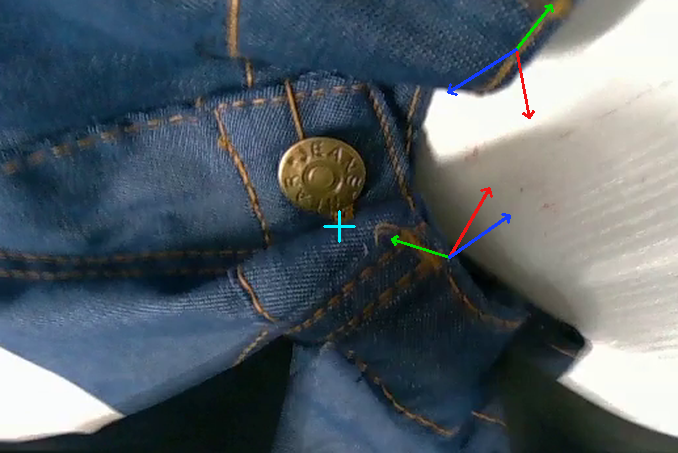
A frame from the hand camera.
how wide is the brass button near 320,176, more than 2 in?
no

